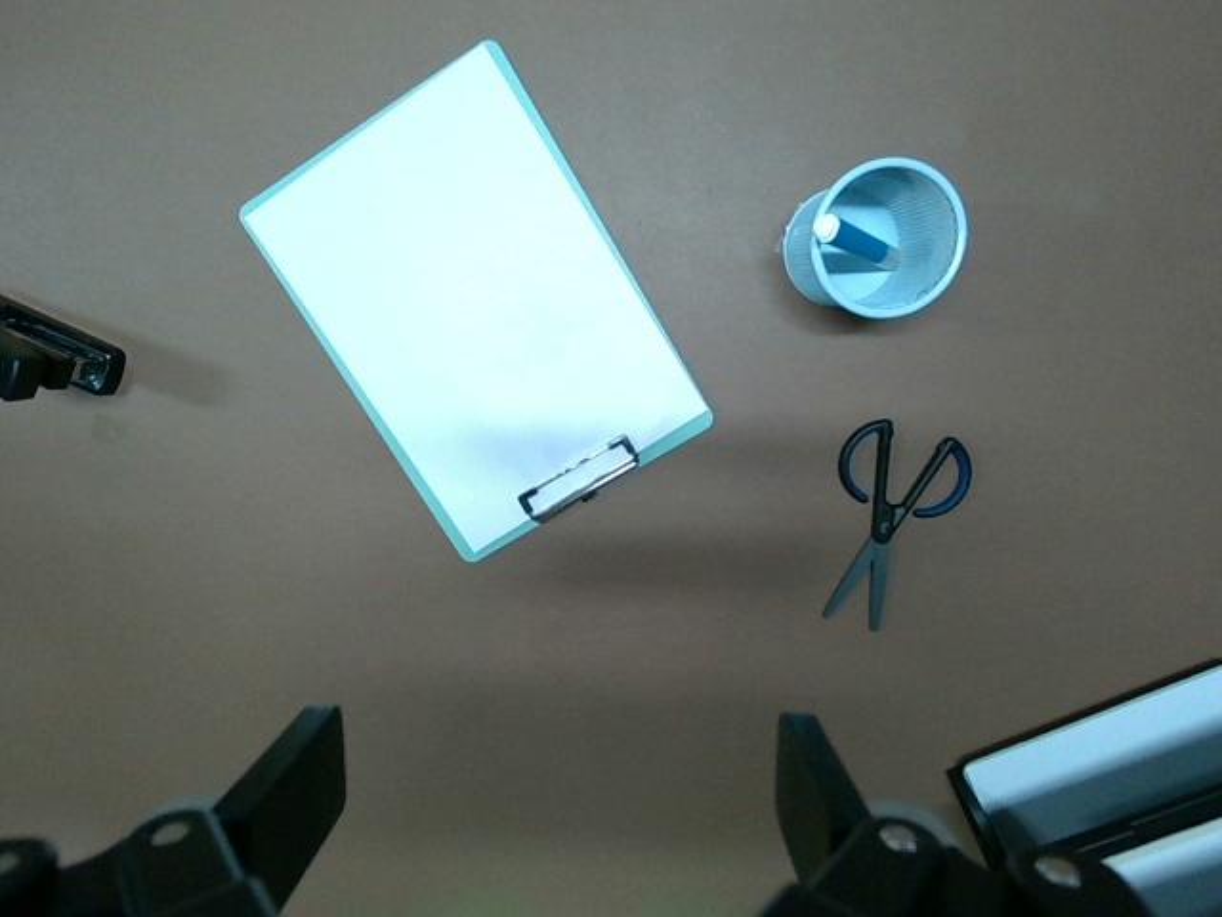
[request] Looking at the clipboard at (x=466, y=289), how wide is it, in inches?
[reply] 8.7 inches
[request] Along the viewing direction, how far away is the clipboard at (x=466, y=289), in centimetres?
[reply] 53.4 centimetres
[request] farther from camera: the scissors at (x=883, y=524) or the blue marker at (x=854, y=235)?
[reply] The scissors
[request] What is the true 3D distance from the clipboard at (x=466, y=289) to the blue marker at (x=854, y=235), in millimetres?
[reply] 268 millimetres
